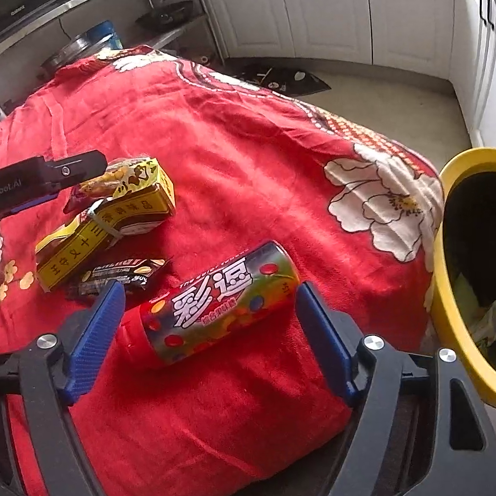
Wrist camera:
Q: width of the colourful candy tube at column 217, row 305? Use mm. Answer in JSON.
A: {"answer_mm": 30}
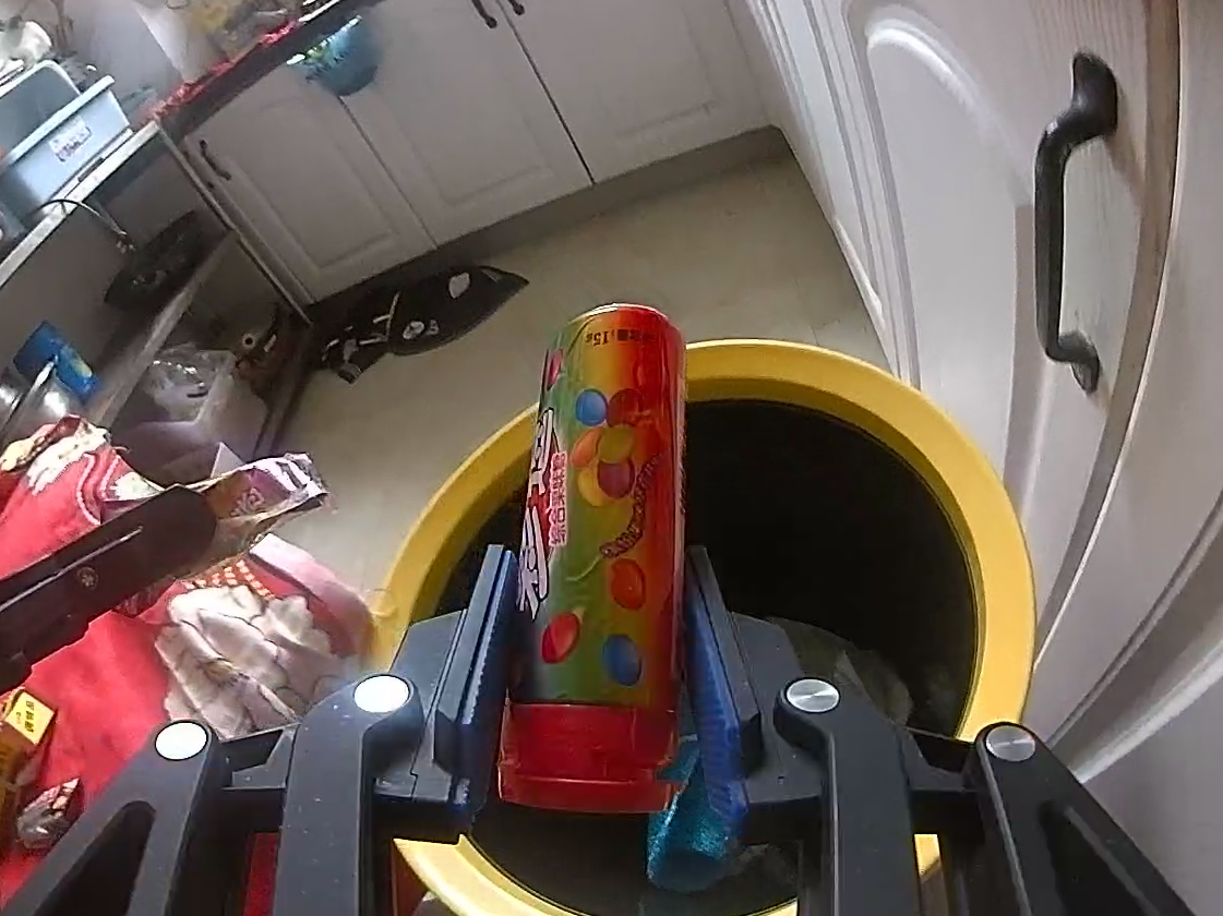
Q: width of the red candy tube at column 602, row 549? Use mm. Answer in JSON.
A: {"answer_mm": 28}
